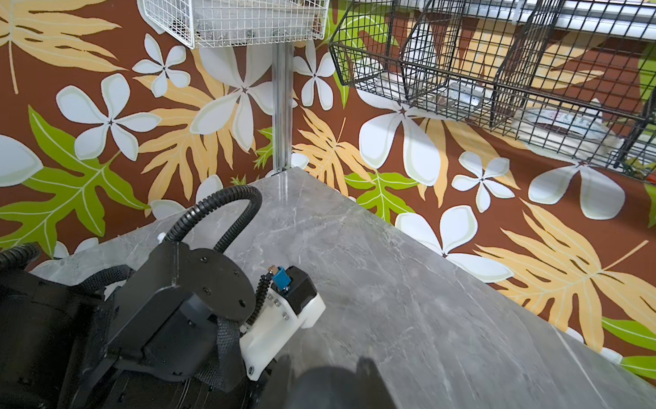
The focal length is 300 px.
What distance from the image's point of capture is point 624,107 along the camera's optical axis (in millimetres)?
358

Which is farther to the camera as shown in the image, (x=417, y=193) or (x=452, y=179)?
(x=417, y=193)

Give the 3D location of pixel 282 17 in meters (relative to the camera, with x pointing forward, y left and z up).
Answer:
(0.483, 0.074, 0.283)

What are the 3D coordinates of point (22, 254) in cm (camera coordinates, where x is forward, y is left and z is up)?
(17.9, 18.6, -2.9)

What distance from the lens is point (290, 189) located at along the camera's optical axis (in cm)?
72.4

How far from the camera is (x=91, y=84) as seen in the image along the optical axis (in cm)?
46.4

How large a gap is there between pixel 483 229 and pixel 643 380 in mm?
269

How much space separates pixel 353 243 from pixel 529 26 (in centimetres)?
40.1

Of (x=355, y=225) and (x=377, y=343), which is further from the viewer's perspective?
(x=355, y=225)

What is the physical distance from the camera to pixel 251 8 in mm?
440

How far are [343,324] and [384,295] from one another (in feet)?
0.29

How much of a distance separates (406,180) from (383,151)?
73mm

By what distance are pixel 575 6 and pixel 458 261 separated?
399mm

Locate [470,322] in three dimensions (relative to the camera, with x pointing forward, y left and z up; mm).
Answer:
(471, -220, -170)

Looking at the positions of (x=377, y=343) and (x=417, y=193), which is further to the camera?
(x=417, y=193)

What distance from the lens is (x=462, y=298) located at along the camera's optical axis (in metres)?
0.51

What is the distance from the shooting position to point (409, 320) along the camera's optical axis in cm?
46.3

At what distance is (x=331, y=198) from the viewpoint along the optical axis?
0.71 meters

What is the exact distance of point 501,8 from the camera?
38.0 cm

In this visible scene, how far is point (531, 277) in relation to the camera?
1.657 ft

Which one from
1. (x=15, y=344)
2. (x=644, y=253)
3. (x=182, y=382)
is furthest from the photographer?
(x=644, y=253)

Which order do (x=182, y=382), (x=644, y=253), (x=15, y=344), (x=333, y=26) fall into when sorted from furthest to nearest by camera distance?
(x=333, y=26)
(x=644, y=253)
(x=182, y=382)
(x=15, y=344)

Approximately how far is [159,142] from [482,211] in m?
0.61
